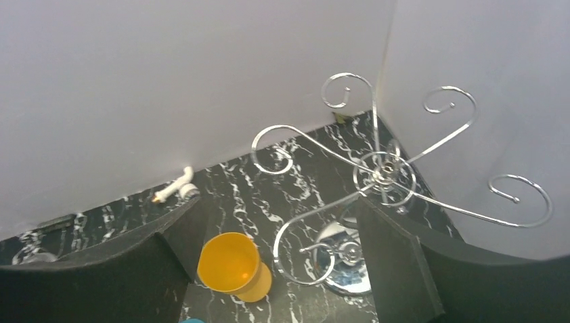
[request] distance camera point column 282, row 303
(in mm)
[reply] 518 millimetres
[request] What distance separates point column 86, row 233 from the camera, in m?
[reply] 0.624 metres
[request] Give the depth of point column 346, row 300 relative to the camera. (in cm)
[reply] 51.0 centimetres
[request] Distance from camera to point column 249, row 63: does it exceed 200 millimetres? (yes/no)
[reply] Yes
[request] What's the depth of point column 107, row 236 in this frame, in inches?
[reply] 24.3 inches
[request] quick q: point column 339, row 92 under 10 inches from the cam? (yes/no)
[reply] No
